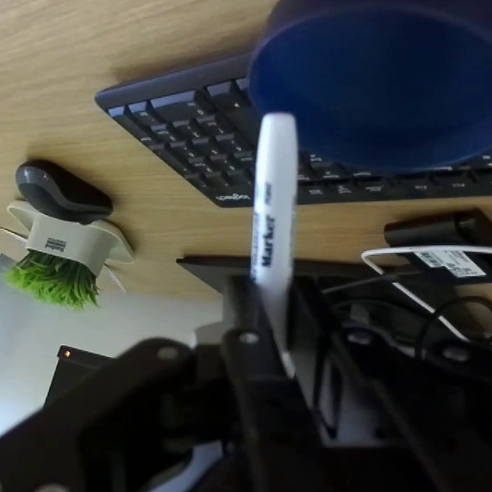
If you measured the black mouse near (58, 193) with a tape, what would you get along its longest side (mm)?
92 mm.

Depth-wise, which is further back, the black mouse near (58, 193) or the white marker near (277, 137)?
The black mouse.

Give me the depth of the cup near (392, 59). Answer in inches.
6.8 in.

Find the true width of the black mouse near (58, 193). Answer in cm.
4.5 cm.

